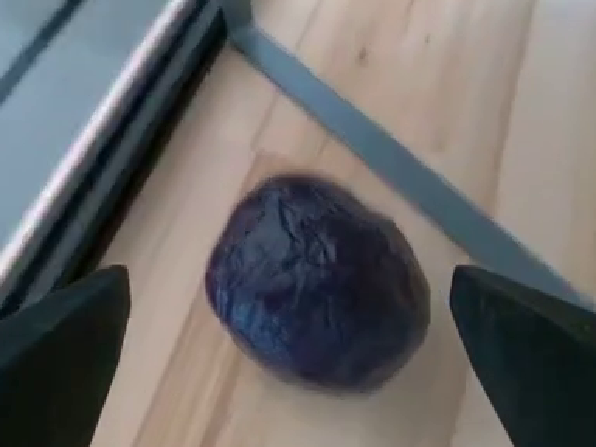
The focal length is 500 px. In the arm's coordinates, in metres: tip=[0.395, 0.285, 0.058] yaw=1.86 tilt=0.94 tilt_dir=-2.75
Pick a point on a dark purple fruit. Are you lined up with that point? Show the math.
Dark purple fruit: pixel (318, 281)
Spot straight below the gripper: (299, 310)
Error right in the picture ≈ 0.006 m
Error up in the picture ≈ 0.006 m
Picture right, in the arm's axes = (cos(yaw), sin(yaw)) = (cos(1.86), sin(1.86)) = (-0.285, 0.958)
Picture up, in the arm's axes = (-sin(yaw), cos(yaw)) = (-0.958, -0.285)
Move = error right · picture right + error up · picture up = 0.006 · (-0.285, 0.958) + 0.006 · (-0.958, -0.285) = (-0.007, 0.004) m
New position = tip + move = (0.395, 0.285) + (-0.007, 0.004) = (0.388, 0.289) m
Length of the move = √((-0.007)² + 0.004²) = 0.008 m
Lined up (within 0.02 m)? 0.008 < 0.02, so yes
